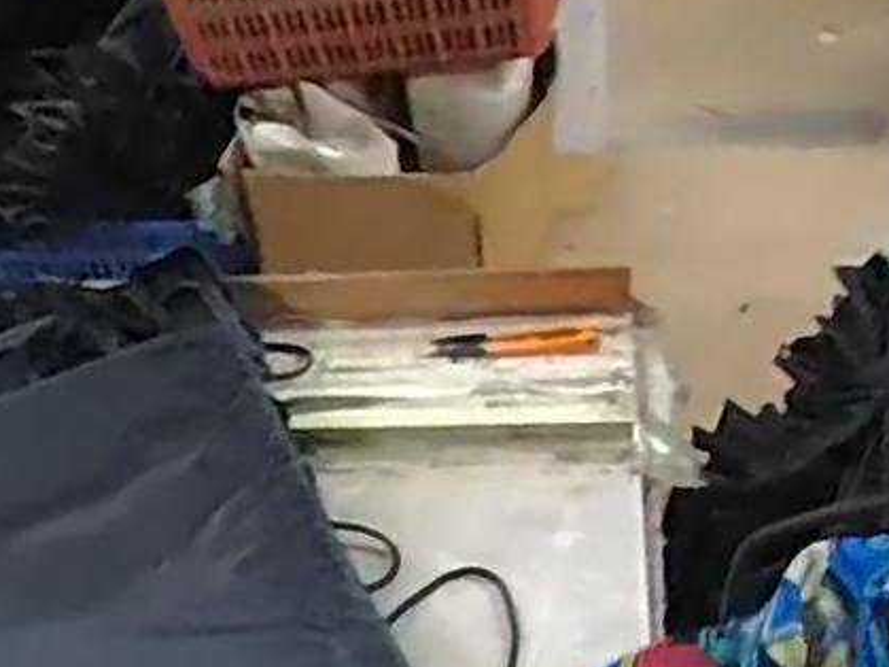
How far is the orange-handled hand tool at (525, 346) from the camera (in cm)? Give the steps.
Opposite edges: (432, 348), (601, 339)
Physical size parallel to the image plane ~ 10.5 cm
Apparent size = sqrt((601 - 432)**2 + (348 - 339)**2) = 169 px
Focal length ~ 1250 px
Depth = focal length * physical size / apparent size = 1250 * 10.5 / 169 = 77.7 cm
